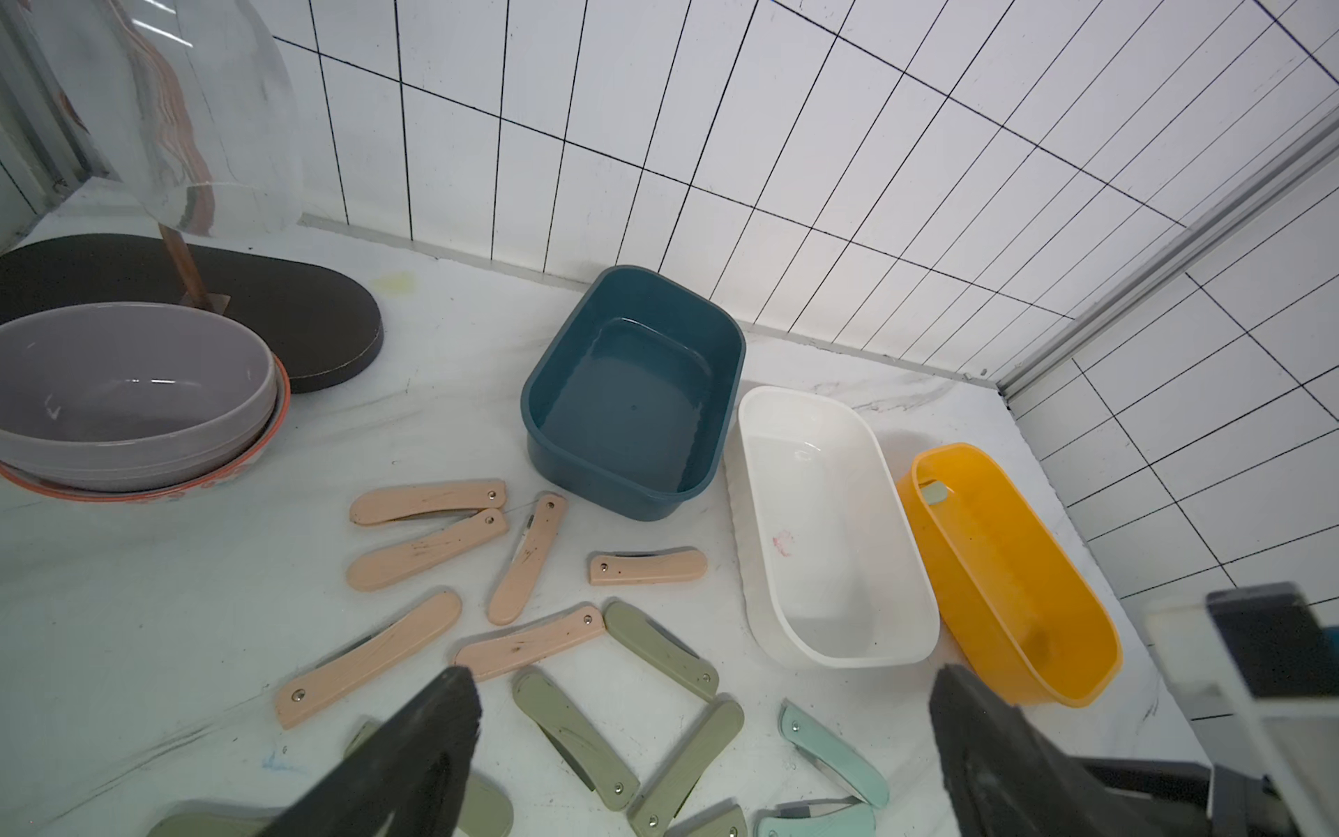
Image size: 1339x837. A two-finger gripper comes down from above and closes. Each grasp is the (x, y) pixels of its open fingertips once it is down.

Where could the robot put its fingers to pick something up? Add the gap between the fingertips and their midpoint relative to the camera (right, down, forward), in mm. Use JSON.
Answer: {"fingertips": [[547, 329], [593, 354]], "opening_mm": 48, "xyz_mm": [-115, -70, 442]}

